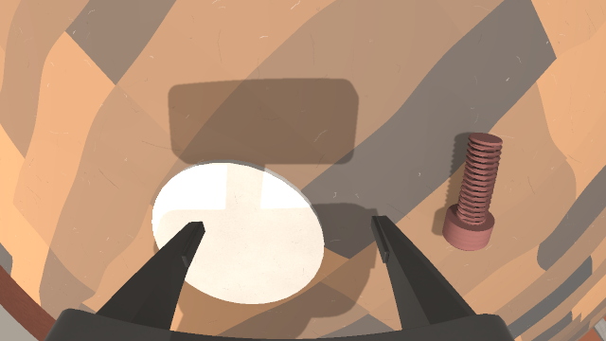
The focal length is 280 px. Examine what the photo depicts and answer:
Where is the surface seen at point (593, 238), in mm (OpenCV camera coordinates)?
(247, 58, 141)

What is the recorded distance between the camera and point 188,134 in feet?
0.371

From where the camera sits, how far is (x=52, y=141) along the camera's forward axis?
0.114 meters

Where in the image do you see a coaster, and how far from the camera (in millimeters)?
[242,230], 127 millimeters

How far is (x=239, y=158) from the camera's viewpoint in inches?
4.62

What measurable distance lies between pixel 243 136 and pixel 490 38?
0.116m

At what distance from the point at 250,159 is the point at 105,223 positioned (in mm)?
102

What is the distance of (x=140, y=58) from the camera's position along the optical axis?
0.099 metres

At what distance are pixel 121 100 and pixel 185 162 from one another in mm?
43

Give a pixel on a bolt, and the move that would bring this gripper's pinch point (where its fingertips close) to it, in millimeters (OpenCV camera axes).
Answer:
[474,195], offset (80, -12, -13)

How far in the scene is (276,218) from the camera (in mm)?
124

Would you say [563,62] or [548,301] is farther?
[548,301]

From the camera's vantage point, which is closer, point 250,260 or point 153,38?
point 153,38

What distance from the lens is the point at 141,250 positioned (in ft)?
0.463

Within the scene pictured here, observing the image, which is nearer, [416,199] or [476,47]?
[476,47]

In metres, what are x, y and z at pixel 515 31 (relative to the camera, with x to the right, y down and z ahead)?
(0.097, -0.063, 0.090)

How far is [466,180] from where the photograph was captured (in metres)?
0.106

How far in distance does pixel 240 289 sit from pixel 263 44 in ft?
0.409

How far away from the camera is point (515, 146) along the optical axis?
0.368ft
